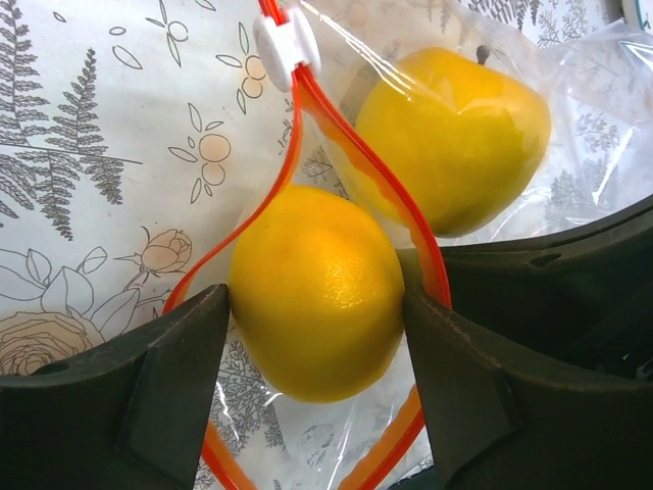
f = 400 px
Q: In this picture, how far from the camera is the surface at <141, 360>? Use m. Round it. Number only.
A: 0.08
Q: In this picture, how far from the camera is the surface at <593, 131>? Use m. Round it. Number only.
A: 0.35
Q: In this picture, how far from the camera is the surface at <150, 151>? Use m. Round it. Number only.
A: 0.14
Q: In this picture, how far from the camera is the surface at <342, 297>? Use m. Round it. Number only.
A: 0.13
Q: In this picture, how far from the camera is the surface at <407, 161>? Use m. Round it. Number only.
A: 0.15
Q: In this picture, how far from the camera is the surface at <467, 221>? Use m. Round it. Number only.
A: 0.17
